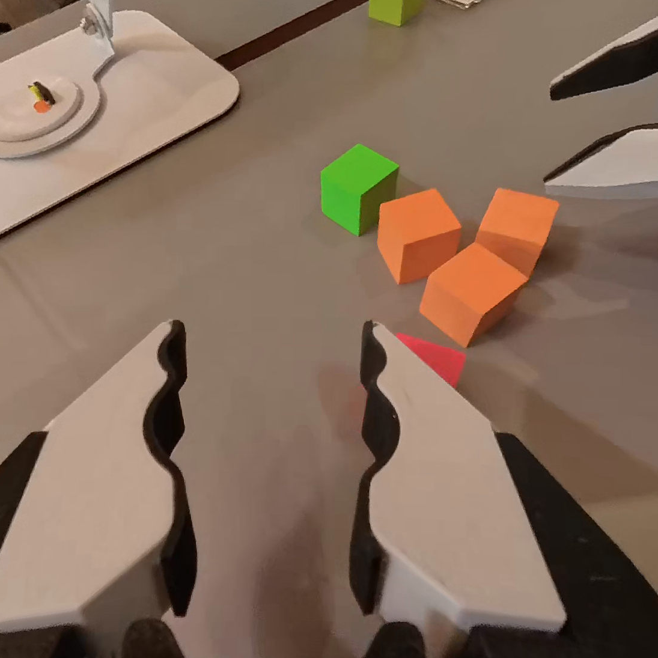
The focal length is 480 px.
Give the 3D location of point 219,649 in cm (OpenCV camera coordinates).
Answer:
(-3.6, 10.2, 14.1)

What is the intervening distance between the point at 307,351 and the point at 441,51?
226mm

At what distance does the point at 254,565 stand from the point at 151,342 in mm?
89

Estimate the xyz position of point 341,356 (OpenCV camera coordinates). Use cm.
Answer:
(0.3, 1.3, 20.3)

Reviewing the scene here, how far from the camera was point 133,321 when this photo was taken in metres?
0.216

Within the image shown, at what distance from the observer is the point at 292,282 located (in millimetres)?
226

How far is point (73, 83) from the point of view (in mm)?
306

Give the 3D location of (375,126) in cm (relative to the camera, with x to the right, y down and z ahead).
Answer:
(2.2, -11.0, 28.7)

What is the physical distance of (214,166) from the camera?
10.84 inches

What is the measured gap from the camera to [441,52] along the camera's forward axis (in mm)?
324

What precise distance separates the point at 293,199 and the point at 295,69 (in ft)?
0.386

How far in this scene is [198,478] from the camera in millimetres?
173

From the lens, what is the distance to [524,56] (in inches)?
12.42

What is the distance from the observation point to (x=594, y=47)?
0.316 m

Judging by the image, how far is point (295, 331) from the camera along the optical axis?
8.31 inches

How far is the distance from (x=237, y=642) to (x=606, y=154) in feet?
0.638
